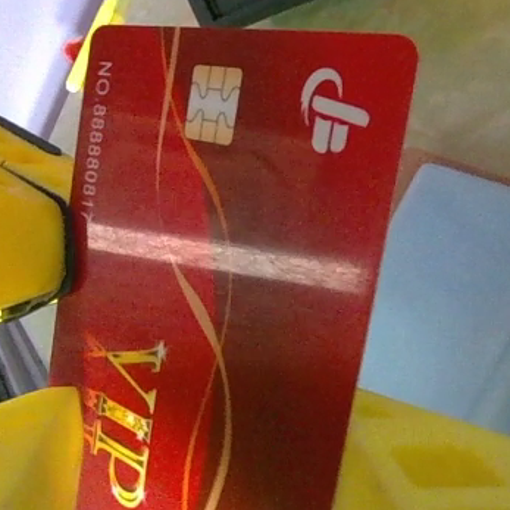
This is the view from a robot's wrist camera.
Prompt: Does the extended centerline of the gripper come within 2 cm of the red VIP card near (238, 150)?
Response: no

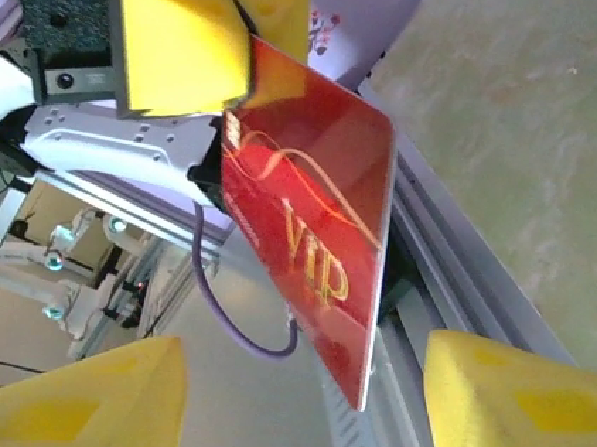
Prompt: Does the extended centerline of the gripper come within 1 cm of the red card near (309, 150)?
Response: no

